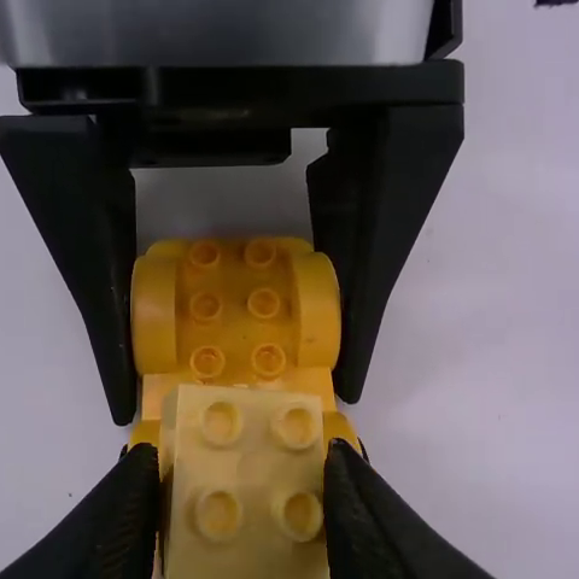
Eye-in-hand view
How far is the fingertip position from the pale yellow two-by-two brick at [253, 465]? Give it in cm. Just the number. 0.6
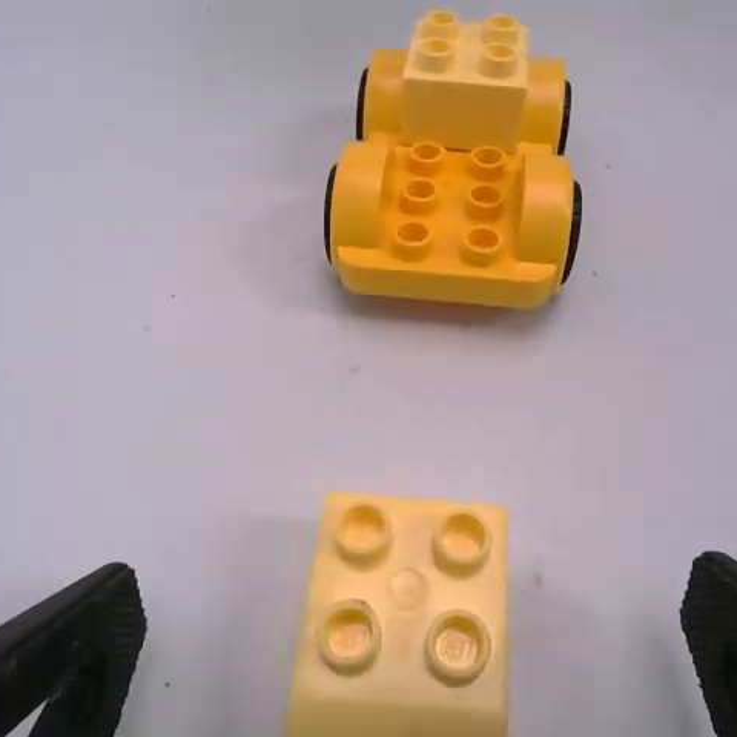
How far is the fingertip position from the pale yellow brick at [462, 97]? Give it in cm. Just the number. 12.0
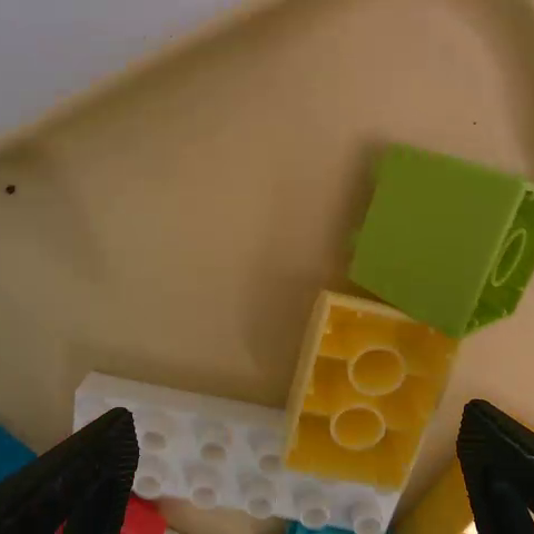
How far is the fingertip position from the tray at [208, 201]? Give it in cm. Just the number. 5.9
